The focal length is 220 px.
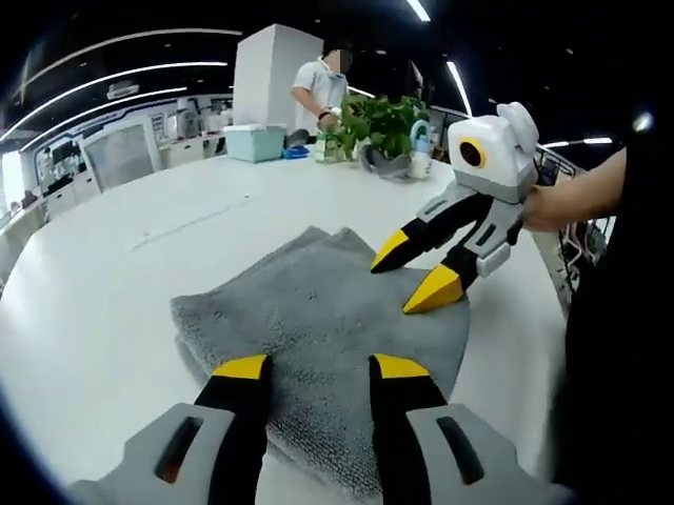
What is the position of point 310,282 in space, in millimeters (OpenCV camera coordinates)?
(-13, 19, 165)

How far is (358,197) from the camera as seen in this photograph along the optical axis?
1.460ft

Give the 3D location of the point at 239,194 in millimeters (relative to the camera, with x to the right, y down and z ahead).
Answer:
(-179, -126, 416)

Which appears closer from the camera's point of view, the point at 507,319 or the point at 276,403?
the point at 276,403

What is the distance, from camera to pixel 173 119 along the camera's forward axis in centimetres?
230.2

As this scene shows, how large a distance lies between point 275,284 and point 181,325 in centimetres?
7.4

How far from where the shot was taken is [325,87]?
1209 millimetres

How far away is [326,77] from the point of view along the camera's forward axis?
1.16m

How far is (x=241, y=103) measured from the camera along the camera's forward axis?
282.7 cm

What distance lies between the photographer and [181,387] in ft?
0.36

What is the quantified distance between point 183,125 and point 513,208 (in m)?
3.62

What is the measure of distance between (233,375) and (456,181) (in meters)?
0.24

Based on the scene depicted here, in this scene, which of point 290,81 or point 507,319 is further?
point 290,81

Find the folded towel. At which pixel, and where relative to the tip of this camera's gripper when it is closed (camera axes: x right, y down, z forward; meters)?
(316, 305), offset (-0.005, -0.017, 0.025)

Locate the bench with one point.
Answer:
(126,274)

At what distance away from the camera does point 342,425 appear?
86 mm

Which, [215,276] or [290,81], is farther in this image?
[290,81]

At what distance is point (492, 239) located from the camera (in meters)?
0.14

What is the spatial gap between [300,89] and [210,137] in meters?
1.54
